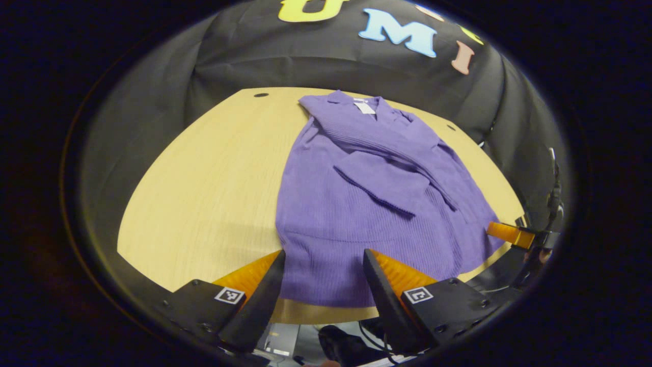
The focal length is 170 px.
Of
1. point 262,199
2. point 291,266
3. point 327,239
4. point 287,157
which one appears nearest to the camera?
point 291,266

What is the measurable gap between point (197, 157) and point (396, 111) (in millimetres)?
649

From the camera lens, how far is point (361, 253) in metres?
0.165

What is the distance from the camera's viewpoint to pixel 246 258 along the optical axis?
14.6cm

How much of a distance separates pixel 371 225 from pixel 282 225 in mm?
108

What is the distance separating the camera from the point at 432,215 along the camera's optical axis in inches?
8.03

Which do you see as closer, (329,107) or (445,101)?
(329,107)

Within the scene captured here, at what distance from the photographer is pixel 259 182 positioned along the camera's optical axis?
0.726 ft

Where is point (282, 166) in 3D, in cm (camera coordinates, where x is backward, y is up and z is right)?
(-24.9, 3.6, -6.7)

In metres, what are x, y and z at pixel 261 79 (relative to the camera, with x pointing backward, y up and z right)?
(-0.623, 0.636, -0.331)

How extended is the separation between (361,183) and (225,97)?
98.7 cm

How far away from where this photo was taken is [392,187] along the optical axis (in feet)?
0.752

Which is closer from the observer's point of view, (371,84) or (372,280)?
(372,280)

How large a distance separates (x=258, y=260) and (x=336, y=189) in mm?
146

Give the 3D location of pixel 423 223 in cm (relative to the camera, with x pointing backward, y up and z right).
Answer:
(-19.4, -5.7, 13.8)

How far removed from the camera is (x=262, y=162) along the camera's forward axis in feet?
0.823

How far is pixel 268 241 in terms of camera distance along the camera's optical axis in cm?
16.5

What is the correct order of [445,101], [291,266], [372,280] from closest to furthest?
1. [372,280]
2. [291,266]
3. [445,101]

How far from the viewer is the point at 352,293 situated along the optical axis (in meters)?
0.130

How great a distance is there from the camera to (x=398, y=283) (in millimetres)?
82

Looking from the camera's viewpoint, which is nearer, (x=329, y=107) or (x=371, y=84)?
(x=329, y=107)

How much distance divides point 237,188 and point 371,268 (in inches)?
7.95

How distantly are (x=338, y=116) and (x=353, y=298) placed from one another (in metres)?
0.379
